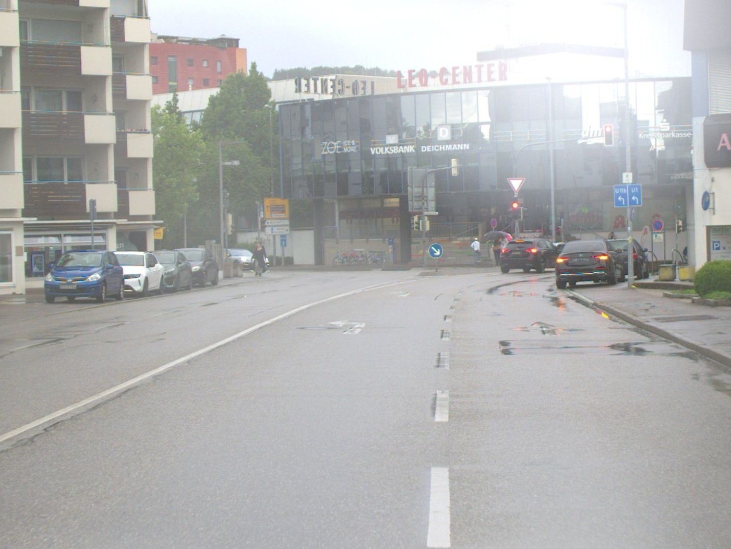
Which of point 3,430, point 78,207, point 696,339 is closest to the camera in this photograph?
point 3,430

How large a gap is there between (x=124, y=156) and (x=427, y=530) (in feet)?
214

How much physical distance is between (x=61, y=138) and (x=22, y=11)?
33.8 feet

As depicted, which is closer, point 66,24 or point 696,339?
point 696,339

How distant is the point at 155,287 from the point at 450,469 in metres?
45.2

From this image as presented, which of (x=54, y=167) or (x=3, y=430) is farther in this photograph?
(x=54, y=167)

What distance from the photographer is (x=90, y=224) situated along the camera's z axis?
72.3m

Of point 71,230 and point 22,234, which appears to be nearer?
point 22,234

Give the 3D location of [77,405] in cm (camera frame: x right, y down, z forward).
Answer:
(-264, 119, 1637)

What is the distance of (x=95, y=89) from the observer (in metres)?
74.5

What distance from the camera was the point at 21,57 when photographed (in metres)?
61.6

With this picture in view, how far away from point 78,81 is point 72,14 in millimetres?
2738

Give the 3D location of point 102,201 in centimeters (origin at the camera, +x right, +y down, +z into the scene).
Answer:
(-1069, -294, 7237)

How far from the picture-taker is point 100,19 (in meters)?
74.4

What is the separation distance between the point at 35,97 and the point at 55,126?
977cm

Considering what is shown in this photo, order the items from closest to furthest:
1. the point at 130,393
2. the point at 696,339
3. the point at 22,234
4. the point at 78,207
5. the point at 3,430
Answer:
the point at 3,430 < the point at 130,393 < the point at 696,339 < the point at 22,234 < the point at 78,207

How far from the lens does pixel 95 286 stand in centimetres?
5096

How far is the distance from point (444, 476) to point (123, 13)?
6405 cm

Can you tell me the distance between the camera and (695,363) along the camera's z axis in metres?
23.7

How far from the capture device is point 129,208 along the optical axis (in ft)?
241

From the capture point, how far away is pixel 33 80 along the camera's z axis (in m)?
61.6

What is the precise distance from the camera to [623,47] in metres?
23.8

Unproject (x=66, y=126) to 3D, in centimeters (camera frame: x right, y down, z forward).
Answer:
(-1195, -586, 7133)
